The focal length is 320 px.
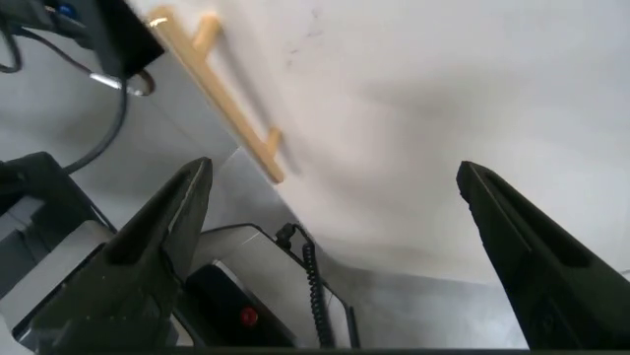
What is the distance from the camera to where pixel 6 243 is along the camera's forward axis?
40.9cm

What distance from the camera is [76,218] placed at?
421 millimetres

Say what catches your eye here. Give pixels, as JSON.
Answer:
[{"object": "handle", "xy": [213, 94]}]

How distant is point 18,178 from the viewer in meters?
0.435

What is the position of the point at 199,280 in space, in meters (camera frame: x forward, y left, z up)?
(0.589, 0.211, -0.192)

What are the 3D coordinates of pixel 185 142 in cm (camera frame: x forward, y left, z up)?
(87.6, 35.1, 9.4)

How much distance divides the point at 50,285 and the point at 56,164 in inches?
7.70

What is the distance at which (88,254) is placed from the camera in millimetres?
384

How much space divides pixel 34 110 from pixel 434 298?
2.690ft

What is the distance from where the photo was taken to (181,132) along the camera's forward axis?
2.790ft

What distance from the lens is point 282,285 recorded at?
578mm

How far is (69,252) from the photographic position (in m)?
0.388

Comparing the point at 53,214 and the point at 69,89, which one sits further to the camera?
the point at 69,89

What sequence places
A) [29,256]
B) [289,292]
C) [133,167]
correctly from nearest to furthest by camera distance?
[29,256]
[289,292]
[133,167]

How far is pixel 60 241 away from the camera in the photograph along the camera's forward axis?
40.5cm

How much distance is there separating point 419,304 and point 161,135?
2.339 feet

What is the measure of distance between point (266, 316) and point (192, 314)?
0.173 meters

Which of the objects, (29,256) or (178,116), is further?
(178,116)
